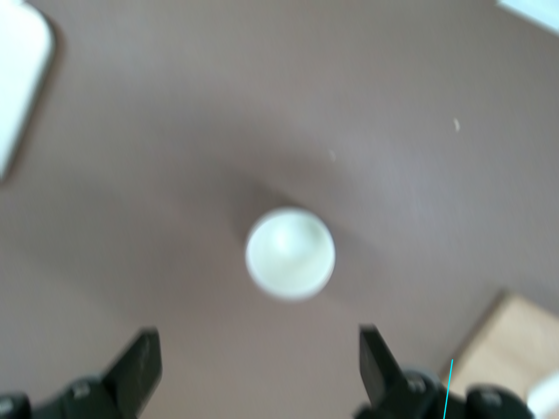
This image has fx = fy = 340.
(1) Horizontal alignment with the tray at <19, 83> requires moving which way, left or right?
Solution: Left.
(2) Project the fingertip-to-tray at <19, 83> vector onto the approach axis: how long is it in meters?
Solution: 0.254 metres.
